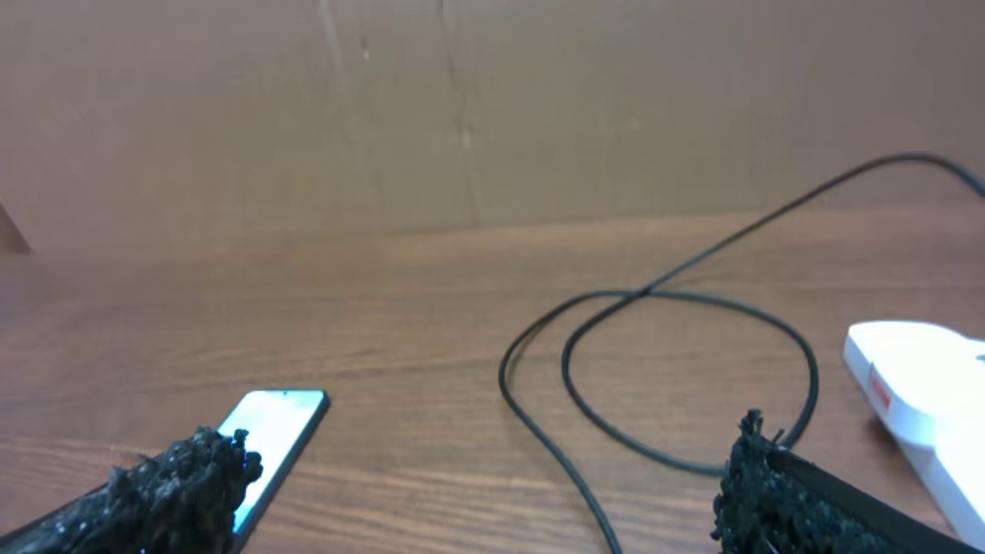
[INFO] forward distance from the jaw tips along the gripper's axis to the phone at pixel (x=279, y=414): 8.8 in
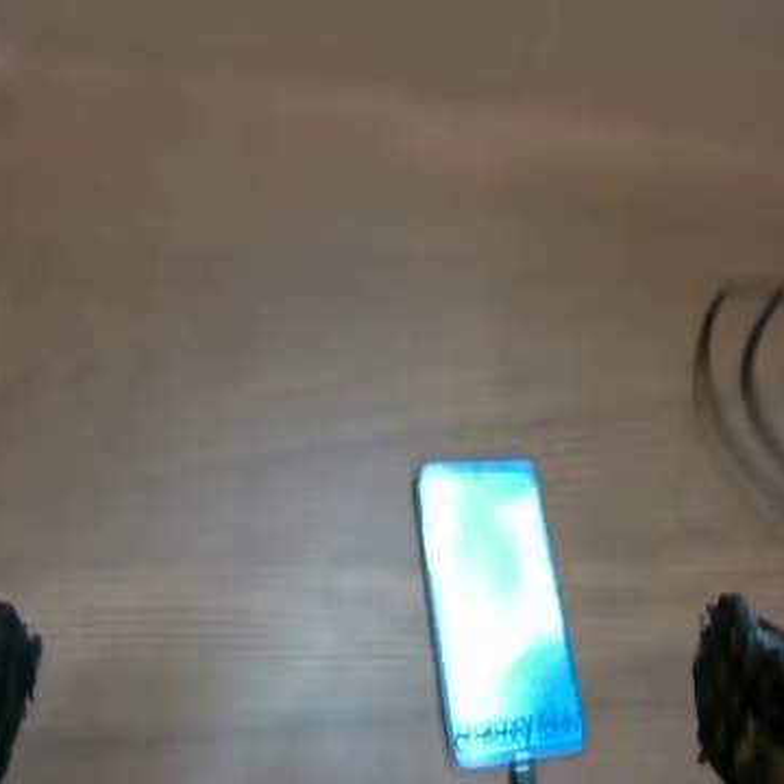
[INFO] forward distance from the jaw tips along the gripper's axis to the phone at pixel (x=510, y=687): 7.7 in
